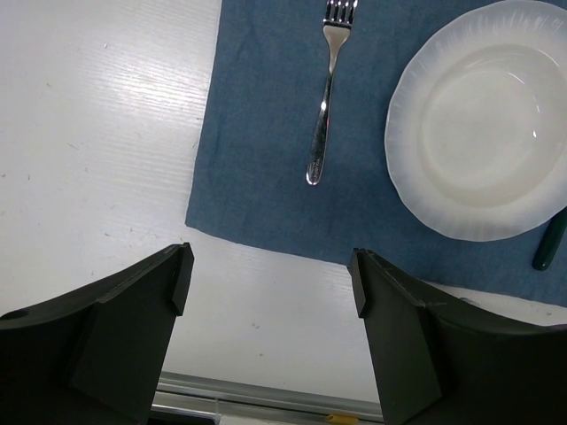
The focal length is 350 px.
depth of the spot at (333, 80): 321 millimeters
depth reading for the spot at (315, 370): 423 millimeters
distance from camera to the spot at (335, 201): 353 millimeters
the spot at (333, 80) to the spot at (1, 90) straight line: 303 millimeters
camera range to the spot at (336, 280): 387 millimeters
